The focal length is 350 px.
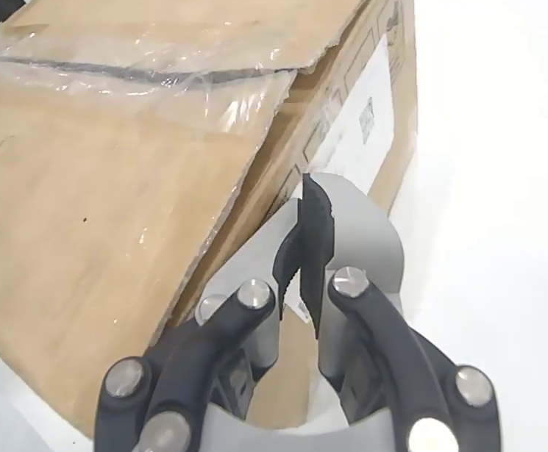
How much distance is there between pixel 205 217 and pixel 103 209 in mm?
46

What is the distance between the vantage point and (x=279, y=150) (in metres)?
0.125

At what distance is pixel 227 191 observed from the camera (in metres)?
0.118

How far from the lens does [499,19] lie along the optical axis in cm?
32.2

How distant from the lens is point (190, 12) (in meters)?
0.180

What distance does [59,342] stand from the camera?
120 mm

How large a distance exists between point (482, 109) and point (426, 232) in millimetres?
130

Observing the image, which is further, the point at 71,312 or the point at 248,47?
the point at 248,47

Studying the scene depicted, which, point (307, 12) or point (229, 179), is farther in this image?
point (307, 12)

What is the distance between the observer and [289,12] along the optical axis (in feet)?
0.495

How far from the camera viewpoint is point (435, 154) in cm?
28.1

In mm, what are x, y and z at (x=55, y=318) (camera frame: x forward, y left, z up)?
(124, 74, -31)

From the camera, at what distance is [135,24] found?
0.192 m

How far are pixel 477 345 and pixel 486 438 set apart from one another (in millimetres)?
175

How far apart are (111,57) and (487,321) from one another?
26.7 centimetres

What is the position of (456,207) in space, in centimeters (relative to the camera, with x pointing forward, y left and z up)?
(25.5, -13.5, 1.2)

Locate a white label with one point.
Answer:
[382, 98]

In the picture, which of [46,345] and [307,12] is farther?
[307,12]
